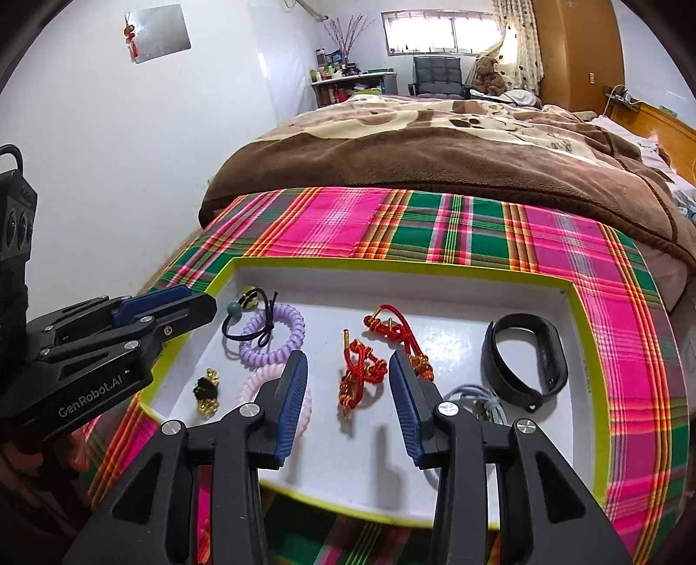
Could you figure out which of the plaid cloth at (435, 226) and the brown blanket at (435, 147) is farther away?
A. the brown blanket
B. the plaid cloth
A. the brown blanket

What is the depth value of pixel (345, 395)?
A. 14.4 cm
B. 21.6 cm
A. 14.4 cm

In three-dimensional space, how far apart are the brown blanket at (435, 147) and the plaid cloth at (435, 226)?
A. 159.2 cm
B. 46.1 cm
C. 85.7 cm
B. 46.1 cm

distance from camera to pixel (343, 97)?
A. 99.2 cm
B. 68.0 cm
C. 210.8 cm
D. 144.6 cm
C. 210.8 cm

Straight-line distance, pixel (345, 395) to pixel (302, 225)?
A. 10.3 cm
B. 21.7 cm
B. 21.7 cm

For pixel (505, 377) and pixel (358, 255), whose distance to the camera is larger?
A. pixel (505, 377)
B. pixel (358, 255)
B. pixel (358, 255)

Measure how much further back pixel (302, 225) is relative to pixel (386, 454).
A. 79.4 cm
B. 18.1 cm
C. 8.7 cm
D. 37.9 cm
B. 18.1 cm

